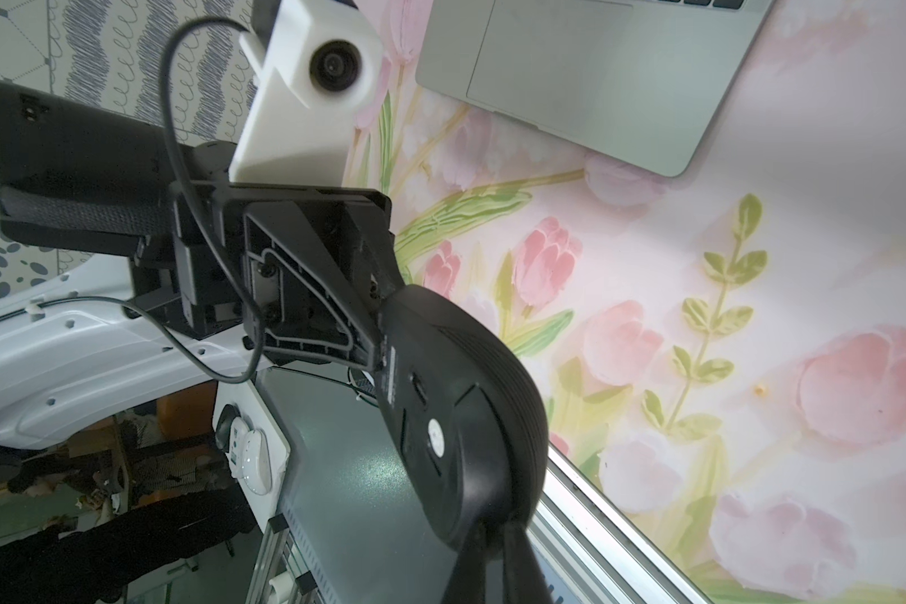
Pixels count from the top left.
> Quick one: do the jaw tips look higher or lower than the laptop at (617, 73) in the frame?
Lower
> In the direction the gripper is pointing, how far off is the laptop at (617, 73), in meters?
0.265 meters
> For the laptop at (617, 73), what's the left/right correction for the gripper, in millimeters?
Right: 91 millimeters
